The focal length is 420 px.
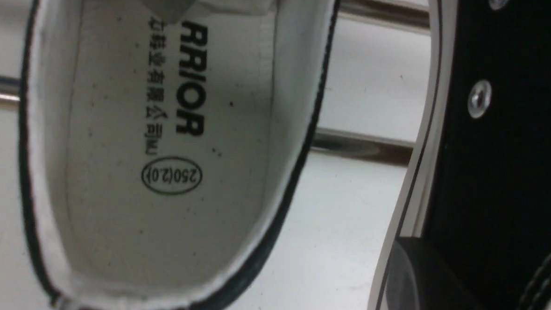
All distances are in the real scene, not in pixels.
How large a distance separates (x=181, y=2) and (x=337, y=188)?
0.140 meters

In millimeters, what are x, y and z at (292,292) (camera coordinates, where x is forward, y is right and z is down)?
(215, 9, 70)

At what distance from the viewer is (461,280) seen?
96mm

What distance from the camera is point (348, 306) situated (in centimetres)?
21.9

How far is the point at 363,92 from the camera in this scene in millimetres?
249

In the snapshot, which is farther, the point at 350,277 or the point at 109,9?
the point at 350,277

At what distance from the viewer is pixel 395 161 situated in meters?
0.243

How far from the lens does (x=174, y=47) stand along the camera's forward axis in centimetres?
12.7

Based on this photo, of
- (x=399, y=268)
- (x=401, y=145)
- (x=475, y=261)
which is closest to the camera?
(x=475, y=261)

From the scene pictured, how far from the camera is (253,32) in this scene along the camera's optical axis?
0.430 ft

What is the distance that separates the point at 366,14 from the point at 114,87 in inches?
7.01

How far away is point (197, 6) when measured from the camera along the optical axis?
12.5 centimetres

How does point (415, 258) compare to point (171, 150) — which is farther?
point (171, 150)

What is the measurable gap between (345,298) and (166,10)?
6.53 inches

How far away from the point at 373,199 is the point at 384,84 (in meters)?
0.069

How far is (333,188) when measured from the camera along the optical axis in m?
0.233

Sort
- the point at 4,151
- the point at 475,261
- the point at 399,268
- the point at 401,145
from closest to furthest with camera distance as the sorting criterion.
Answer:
1. the point at 475,261
2. the point at 399,268
3. the point at 4,151
4. the point at 401,145

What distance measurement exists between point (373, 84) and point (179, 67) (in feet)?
0.497

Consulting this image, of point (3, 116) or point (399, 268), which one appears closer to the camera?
point (399, 268)

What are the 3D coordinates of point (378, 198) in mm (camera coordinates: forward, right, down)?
(237, 58, 24)

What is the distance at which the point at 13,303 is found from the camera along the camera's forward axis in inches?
7.43

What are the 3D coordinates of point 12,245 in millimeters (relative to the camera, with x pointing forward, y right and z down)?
(195, -122, 42)

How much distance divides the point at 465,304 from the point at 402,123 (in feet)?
0.573
